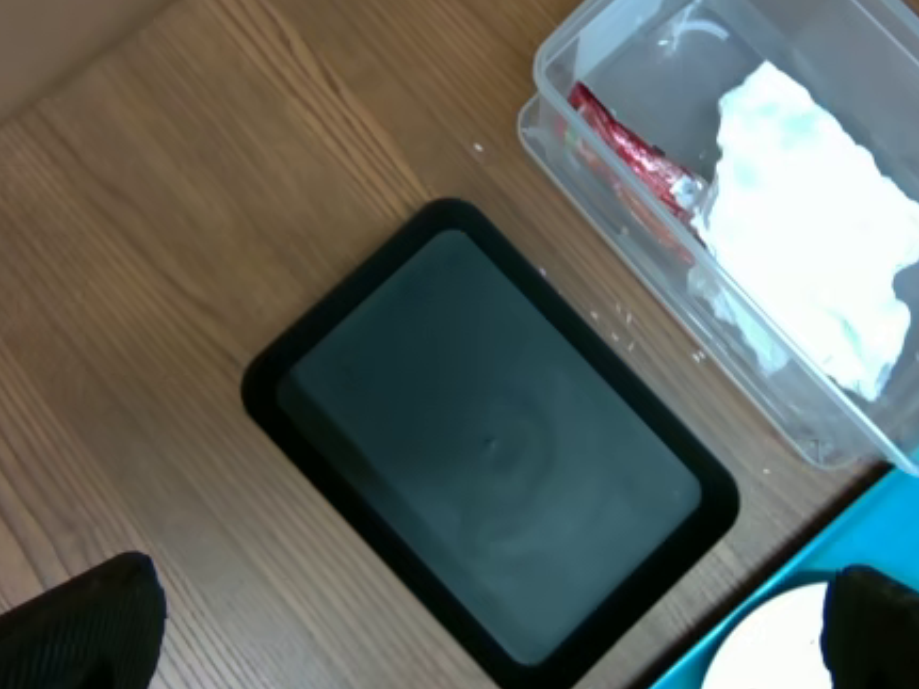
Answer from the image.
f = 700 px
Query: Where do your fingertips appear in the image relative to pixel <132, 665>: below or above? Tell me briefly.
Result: In the image, the fingertips are above pixel <132, 665>.
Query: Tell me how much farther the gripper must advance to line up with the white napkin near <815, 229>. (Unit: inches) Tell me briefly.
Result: The white napkin near <815, 229>: 14.4 inches.
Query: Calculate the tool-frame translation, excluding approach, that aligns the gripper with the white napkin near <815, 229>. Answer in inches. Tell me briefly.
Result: The gripper should go 8.1 inches right and 2.2 inches down.
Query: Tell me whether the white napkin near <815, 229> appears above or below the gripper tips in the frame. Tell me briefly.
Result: In the frame, the white napkin near <815, 229> is above the gripper tips.
